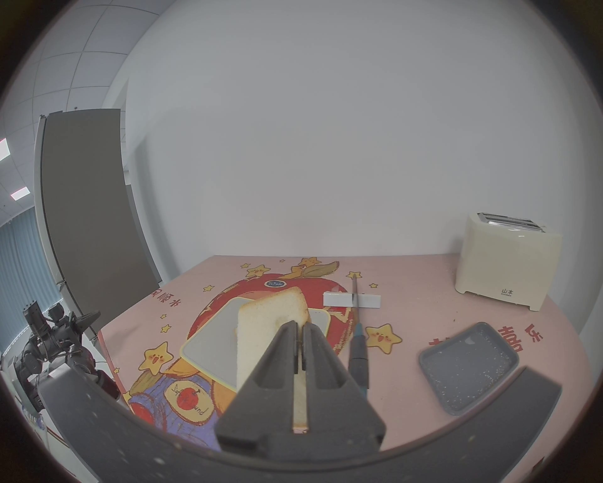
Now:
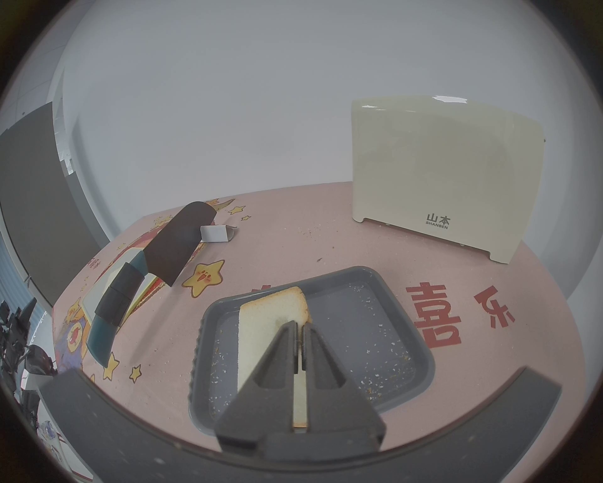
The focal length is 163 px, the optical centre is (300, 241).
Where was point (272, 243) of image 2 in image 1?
[416, 310]
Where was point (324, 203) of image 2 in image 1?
[429, 276]
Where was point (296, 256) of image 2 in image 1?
[439, 319]
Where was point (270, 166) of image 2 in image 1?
[374, 237]
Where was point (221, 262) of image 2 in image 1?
[388, 325]
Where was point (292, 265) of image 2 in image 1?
[441, 325]
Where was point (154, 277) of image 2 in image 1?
hidden
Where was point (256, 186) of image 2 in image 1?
[356, 252]
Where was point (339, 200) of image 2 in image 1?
[437, 274]
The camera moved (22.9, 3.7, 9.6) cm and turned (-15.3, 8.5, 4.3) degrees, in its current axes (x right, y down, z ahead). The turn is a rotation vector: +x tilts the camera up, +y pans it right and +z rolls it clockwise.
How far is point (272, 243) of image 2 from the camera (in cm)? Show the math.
In image 1: (416, 310)
Lens distortion: too large to triangulate
Depth by eye ≈ 22.1 cm
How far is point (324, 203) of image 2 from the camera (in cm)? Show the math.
In image 1: (429, 276)
Lens distortion: too large to triangulate
Depth by eye ≈ 29.9 cm
